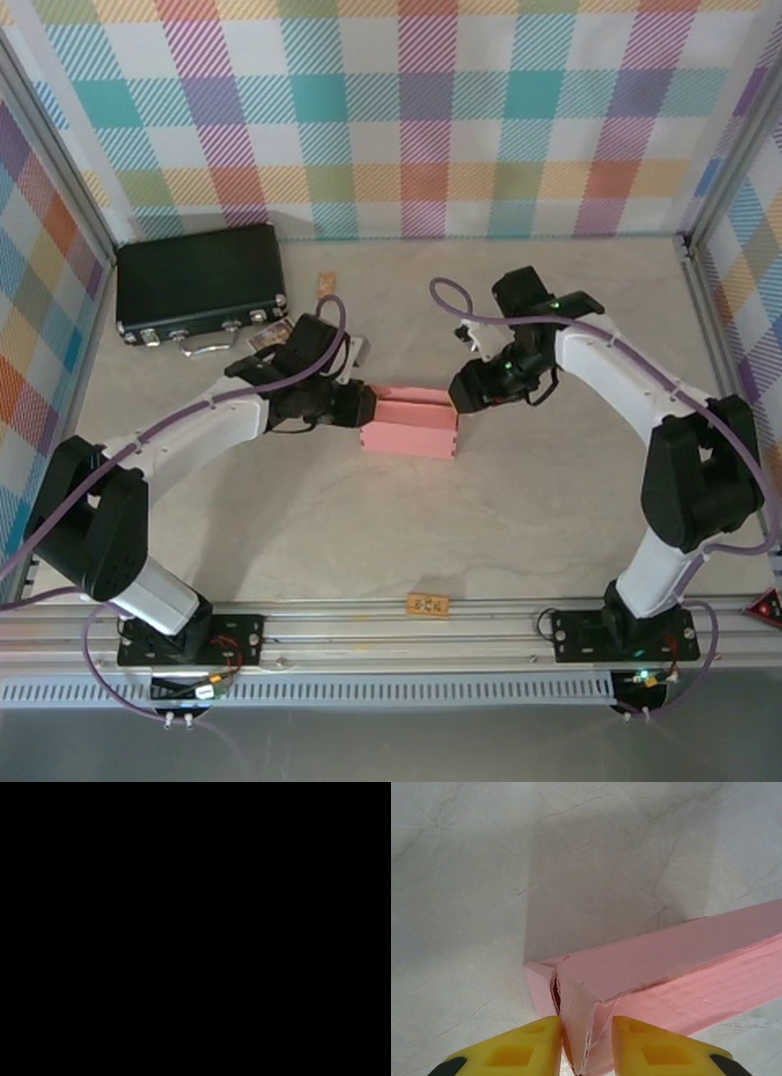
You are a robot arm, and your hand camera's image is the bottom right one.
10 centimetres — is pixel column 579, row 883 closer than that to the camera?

Nope

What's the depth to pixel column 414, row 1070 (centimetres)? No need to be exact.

16 centimetres

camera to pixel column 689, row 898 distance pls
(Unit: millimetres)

241 millimetres

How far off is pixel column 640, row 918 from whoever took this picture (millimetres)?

222 millimetres

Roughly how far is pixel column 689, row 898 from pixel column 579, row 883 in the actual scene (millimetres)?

108 millimetres

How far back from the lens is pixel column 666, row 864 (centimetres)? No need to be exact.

23 centimetres

